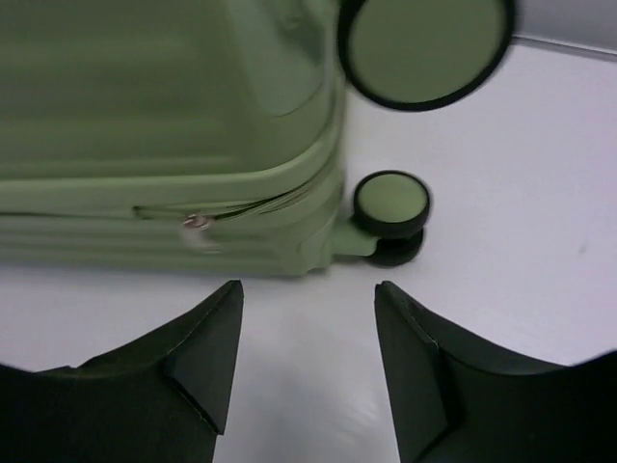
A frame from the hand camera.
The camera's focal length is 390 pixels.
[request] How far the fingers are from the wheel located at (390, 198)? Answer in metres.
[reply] roughly 0.127 metres
